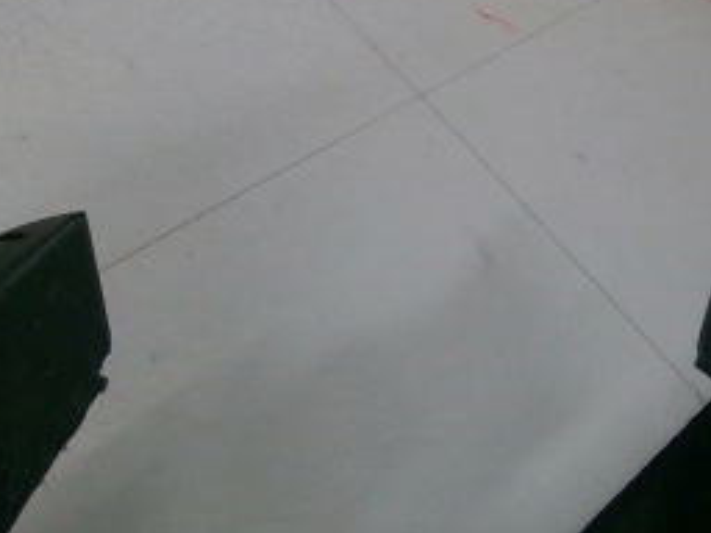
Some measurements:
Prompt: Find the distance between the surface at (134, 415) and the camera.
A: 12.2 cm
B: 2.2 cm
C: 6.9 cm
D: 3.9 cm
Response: A

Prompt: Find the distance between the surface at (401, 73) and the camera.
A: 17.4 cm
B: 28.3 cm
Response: A

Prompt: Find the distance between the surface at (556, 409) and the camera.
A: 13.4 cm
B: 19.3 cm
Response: A

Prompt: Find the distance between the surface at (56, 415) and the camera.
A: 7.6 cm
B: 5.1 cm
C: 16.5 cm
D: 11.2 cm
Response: A

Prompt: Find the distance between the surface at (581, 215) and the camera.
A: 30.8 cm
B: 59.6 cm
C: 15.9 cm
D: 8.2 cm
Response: C

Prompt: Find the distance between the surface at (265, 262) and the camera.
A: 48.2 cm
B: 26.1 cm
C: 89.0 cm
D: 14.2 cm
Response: D

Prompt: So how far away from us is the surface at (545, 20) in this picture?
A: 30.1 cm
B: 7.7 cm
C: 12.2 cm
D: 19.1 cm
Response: D

